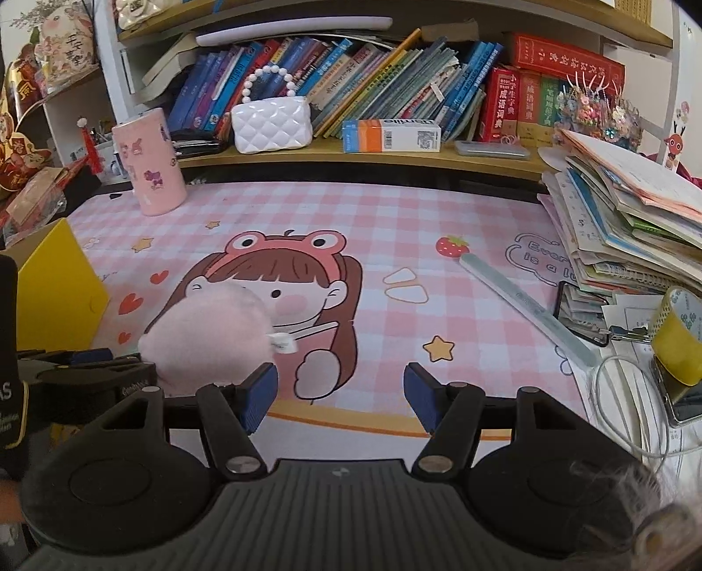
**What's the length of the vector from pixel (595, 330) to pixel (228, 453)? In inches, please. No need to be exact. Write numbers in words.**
Thirteen inches.

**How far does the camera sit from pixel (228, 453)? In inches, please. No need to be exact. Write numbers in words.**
Two inches.

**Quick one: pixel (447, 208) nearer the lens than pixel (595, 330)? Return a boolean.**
False

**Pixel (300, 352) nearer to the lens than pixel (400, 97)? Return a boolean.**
True

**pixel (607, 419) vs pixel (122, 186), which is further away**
Pixel (122, 186).

